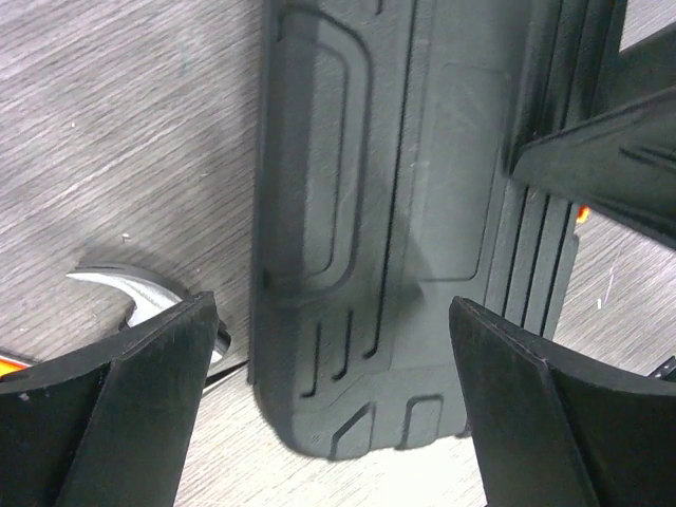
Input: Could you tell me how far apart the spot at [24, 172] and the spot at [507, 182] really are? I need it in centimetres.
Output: 19.5 centimeters
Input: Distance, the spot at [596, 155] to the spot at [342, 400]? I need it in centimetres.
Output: 12.8 centimeters
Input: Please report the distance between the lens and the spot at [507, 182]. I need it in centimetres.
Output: 16.4 centimeters
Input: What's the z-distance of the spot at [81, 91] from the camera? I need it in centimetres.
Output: 16.6 centimeters
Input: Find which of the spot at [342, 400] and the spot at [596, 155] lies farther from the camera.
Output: the spot at [342, 400]
